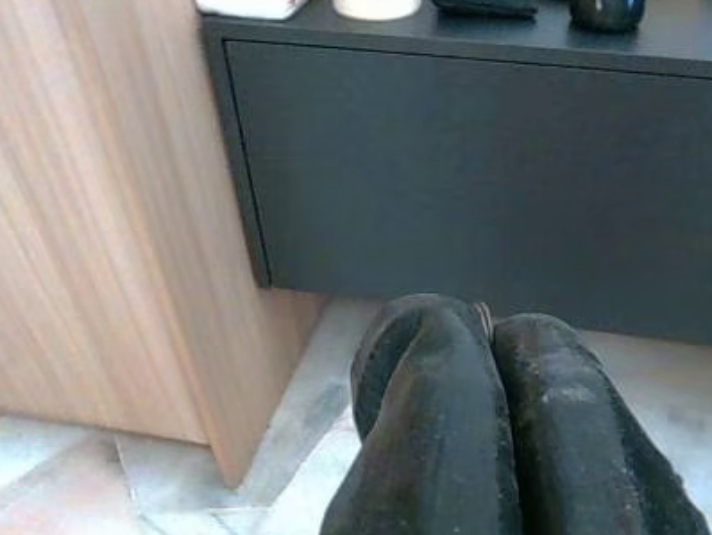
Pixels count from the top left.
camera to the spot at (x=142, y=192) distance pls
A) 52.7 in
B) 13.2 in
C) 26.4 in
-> C) 26.4 in
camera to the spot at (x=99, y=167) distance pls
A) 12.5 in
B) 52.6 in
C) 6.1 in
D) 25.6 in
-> D) 25.6 in
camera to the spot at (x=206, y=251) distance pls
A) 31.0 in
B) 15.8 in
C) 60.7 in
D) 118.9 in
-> A) 31.0 in
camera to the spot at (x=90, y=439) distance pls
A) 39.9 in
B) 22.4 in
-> A) 39.9 in
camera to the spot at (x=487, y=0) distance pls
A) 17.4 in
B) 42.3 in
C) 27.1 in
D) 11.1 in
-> C) 27.1 in
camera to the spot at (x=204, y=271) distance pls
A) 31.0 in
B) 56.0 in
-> A) 31.0 in
